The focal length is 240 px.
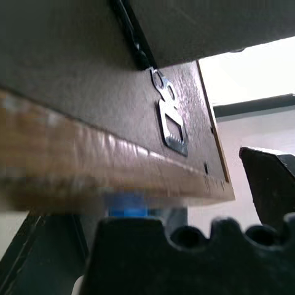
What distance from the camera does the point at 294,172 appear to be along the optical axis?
0.072m

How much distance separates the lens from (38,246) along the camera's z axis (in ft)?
0.240

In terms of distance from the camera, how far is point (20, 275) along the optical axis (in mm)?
66

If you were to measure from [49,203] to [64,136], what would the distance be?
0.018 metres

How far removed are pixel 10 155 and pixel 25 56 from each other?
0.026m

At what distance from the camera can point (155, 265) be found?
49 mm

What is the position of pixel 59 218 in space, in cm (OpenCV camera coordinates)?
(-2.9, 2.3, 8.1)

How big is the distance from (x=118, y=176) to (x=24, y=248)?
0.111 ft

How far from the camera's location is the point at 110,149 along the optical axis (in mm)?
69

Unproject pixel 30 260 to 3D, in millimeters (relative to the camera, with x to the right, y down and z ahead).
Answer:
(-33, 32, 70)

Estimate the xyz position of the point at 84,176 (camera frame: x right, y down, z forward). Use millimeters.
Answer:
(-16, 7, 61)

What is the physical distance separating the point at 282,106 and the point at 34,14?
2.875ft

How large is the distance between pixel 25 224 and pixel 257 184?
8.3 centimetres

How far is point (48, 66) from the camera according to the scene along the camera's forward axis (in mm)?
62

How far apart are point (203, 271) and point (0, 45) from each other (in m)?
0.061

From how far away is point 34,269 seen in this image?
70mm

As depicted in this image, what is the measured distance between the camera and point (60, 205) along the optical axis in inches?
2.65

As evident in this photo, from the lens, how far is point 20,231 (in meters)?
0.075
